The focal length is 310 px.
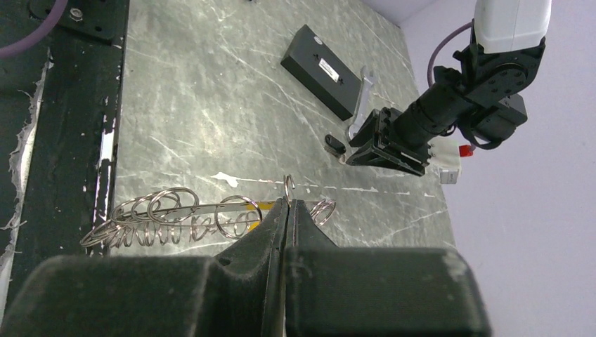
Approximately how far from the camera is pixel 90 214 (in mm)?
278

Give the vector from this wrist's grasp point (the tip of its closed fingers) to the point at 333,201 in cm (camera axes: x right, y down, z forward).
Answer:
(5.2, 3.4, 32.7)

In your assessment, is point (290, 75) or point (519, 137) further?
point (519, 137)

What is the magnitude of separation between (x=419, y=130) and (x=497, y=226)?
404 millimetres

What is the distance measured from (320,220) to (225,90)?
231 millimetres

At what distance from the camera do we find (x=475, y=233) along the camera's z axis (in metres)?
0.693

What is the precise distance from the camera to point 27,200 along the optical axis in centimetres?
25.2

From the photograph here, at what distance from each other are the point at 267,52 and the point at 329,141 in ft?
0.586

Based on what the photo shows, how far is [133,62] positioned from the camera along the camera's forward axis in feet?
1.140

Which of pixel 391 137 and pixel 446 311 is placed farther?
pixel 391 137

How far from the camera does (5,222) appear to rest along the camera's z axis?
0.783ft

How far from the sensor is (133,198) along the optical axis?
12.07 inches

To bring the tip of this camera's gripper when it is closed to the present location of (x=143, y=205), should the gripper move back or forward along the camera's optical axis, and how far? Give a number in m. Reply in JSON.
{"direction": "forward", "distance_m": 0.160}

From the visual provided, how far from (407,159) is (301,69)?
224mm

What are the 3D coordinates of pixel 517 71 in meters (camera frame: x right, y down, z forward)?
(0.217, -0.097, 0.306)

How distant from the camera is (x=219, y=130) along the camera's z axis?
394 mm

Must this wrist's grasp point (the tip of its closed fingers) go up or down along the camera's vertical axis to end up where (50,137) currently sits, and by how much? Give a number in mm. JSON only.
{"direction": "up", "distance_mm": 45}

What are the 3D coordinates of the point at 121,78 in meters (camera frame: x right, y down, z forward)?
(-0.200, -0.098, 0.332)

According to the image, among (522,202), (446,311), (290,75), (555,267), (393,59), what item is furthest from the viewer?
(393,59)

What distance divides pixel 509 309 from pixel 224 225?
63.3 centimetres

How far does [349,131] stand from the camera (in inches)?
22.23

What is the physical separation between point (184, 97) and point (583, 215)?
709mm

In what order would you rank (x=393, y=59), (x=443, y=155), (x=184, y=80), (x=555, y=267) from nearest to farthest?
1. (x=184, y=80)
2. (x=443, y=155)
3. (x=555, y=267)
4. (x=393, y=59)

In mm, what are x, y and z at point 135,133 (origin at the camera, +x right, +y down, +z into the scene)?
(-180, -36, 326)

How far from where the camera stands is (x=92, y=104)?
12.04 inches

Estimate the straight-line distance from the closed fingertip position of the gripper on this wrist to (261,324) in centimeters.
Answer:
9.0

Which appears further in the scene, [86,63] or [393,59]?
[393,59]
